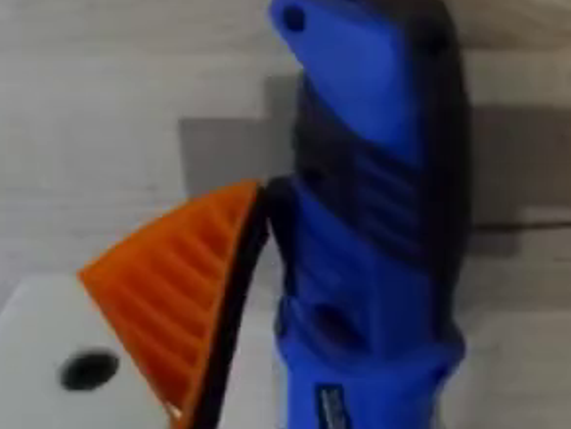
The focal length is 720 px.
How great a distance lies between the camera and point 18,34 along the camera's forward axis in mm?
218

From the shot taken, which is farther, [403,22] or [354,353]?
[354,353]

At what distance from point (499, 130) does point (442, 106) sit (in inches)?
1.84

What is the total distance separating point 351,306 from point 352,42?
0.072m

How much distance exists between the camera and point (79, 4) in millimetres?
211

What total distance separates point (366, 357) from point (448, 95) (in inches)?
2.98

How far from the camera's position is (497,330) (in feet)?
0.817

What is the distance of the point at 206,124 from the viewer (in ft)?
0.735

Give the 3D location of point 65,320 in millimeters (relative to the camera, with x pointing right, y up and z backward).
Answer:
(-42, -20, -148)

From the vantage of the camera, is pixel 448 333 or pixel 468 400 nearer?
pixel 448 333

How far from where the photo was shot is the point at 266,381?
275 millimetres

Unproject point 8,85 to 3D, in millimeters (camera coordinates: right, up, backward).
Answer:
(-80, 39, -227)

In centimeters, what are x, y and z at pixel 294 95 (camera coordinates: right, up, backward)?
(0.3, 3.6, -21.5)

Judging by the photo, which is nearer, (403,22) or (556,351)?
(403,22)

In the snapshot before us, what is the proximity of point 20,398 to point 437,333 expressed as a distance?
108 mm

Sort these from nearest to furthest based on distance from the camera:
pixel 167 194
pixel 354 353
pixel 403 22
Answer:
pixel 403 22 → pixel 354 353 → pixel 167 194

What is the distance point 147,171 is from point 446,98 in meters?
0.104

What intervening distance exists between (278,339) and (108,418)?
9.5cm

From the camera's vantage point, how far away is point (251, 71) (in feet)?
0.700

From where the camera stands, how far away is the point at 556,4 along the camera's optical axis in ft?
0.625

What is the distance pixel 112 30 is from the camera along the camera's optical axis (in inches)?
8.40

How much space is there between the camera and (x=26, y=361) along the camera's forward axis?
0.139 meters

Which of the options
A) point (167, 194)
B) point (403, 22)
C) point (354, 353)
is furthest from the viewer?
point (167, 194)
